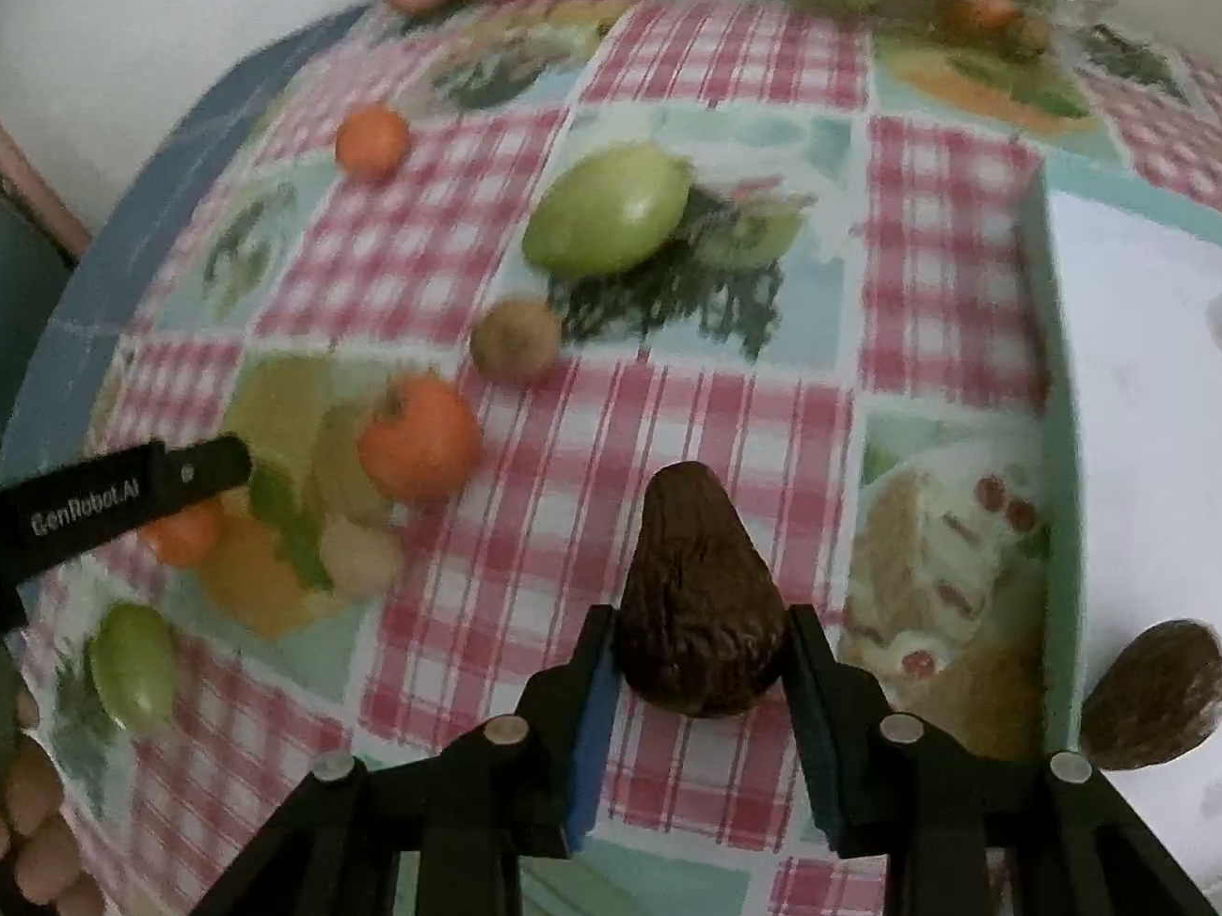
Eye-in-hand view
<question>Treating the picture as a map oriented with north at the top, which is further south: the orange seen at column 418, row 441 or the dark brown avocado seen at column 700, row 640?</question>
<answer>The dark brown avocado.</answer>
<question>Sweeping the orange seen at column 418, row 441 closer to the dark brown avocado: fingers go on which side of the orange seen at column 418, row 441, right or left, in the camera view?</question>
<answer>Left.</answer>
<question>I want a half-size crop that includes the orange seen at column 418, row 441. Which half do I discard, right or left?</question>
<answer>Right.</answer>
